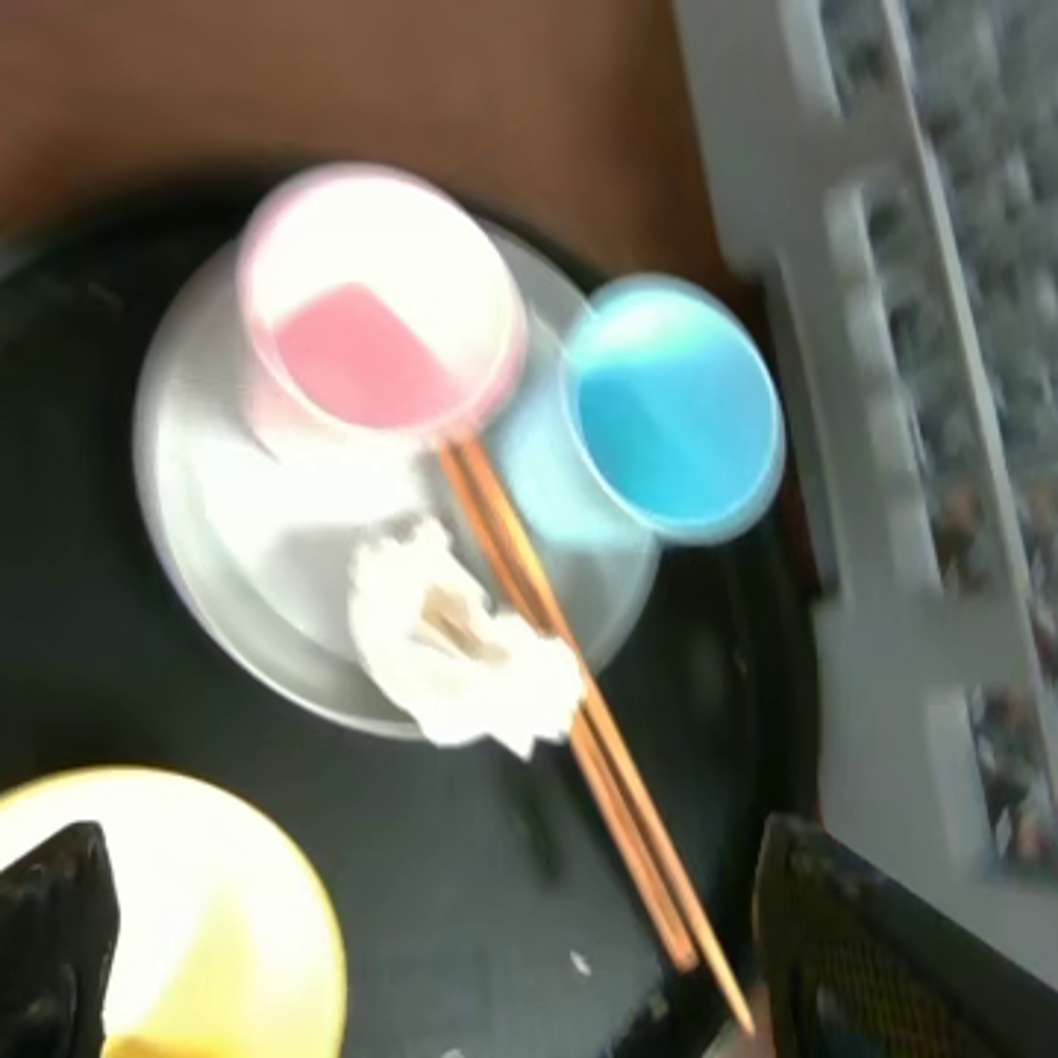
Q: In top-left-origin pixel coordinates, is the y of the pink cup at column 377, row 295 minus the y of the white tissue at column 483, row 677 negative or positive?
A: negative
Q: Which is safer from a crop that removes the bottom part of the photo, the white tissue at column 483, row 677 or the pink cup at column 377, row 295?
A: the pink cup
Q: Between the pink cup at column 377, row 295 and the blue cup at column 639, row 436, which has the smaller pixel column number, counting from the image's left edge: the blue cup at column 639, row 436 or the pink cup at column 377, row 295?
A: the pink cup
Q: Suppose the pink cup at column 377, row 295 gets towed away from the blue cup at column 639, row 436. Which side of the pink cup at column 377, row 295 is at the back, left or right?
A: right
